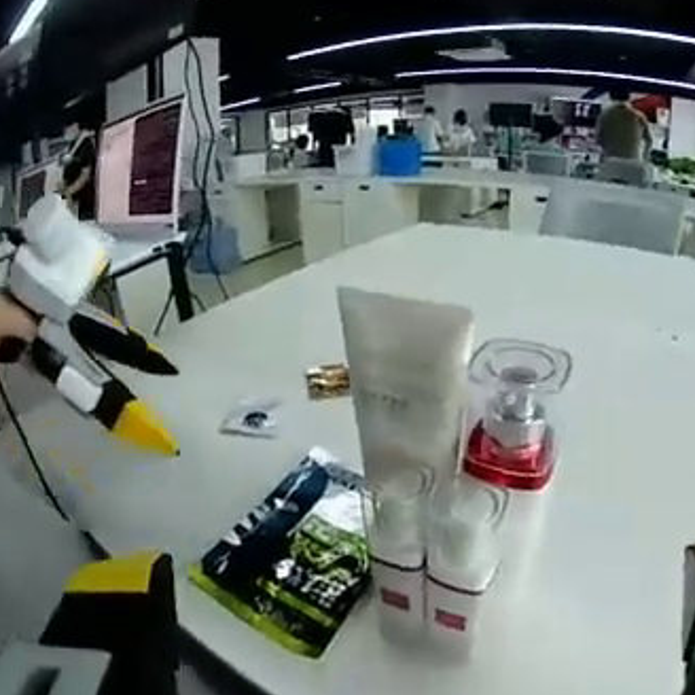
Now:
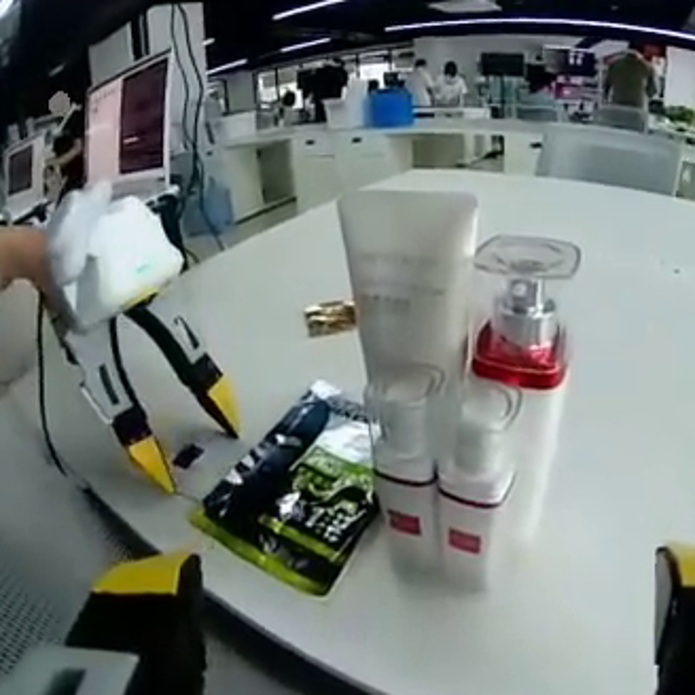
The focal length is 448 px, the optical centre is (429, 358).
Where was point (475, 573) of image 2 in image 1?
[460, 647]
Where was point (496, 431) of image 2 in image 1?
[483, 529]
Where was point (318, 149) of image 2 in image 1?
[326, 195]
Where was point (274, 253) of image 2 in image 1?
[278, 307]
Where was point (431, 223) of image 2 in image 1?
[427, 333]
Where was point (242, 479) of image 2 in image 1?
[240, 541]
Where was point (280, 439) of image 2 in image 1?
[279, 504]
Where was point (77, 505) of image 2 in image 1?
[77, 550]
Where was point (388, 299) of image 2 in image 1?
[385, 398]
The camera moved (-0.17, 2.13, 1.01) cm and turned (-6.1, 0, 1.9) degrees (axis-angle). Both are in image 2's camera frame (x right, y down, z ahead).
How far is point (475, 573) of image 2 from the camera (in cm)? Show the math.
In image 1: (460, 647)
Lens distortion: too large to triangulate
Depth by eye ≈ 19.8 cm
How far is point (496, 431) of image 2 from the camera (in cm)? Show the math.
In image 1: (483, 529)
Lens distortion: too large to triangulate
Depth by eye ≈ 15.4 cm
